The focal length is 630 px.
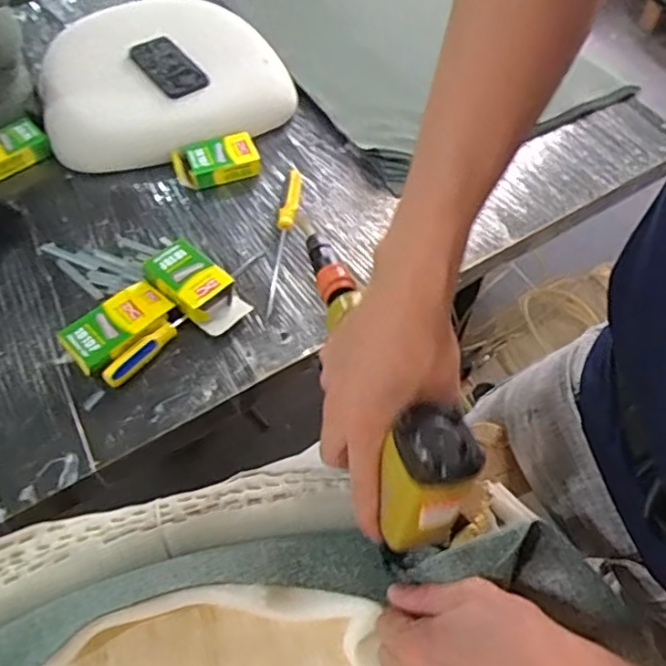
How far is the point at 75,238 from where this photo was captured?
984 mm

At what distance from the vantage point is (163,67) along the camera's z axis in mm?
1124

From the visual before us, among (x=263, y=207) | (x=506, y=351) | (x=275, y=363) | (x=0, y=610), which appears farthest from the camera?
(x=506, y=351)

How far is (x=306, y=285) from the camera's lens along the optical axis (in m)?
0.949

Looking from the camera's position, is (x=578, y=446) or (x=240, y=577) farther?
(x=578, y=446)

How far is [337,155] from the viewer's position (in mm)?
1116

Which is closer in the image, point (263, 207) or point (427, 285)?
point (427, 285)

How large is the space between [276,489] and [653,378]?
0.884 feet

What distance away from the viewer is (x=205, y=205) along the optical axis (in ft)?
3.393

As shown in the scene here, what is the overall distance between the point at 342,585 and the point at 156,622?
0.422 feet

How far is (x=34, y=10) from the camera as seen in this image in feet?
4.573

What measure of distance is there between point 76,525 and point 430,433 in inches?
10.97

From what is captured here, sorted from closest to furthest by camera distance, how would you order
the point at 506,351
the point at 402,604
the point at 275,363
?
1. the point at 402,604
2. the point at 275,363
3. the point at 506,351

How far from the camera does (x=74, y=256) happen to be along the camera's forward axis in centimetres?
96.3

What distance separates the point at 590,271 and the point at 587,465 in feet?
4.253

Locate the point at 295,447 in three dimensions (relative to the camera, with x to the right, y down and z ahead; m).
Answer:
(-0.098, 0.295, 1.632)

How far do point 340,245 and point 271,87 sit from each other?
0.365m

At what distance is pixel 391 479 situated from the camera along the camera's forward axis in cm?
36.8

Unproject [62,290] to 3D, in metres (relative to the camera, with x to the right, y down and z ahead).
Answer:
(-0.401, -0.063, 0.938)

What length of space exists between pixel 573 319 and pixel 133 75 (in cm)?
109.9

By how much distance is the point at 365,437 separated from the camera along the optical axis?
0.369m

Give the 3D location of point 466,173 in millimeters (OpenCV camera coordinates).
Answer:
(71, -84, 334)

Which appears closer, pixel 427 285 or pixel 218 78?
pixel 427 285
